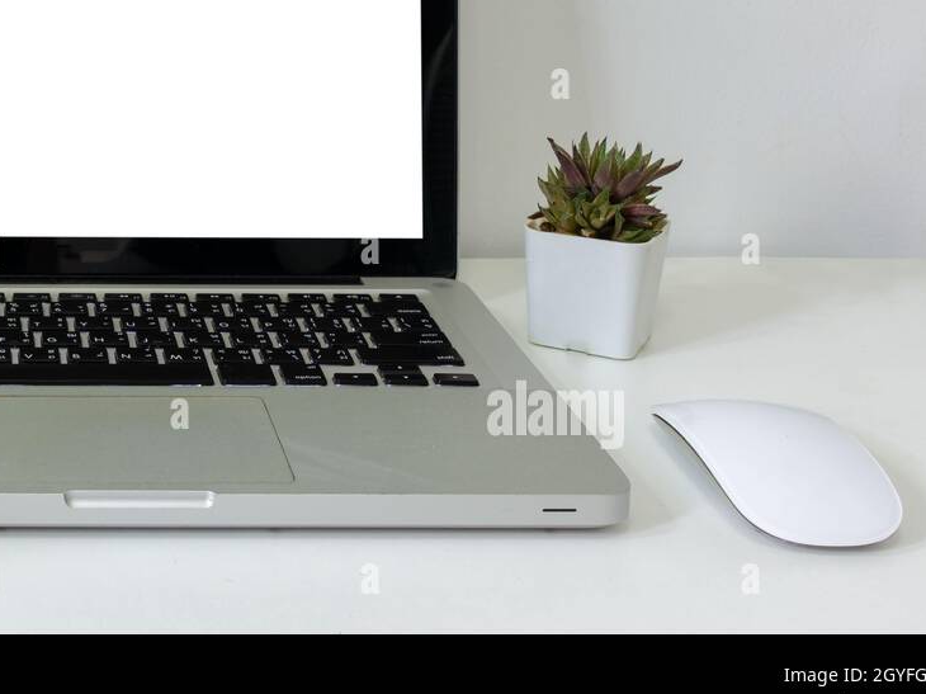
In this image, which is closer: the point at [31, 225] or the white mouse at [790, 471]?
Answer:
white mouse at [790, 471]
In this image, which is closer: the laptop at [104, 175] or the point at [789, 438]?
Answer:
point at [789, 438]
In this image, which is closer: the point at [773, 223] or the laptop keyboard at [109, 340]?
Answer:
laptop keyboard at [109, 340]
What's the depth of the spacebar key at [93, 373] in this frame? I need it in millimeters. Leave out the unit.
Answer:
828
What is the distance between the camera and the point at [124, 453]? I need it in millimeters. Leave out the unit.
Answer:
758
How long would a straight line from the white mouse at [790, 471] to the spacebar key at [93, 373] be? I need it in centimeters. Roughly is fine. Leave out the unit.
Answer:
25
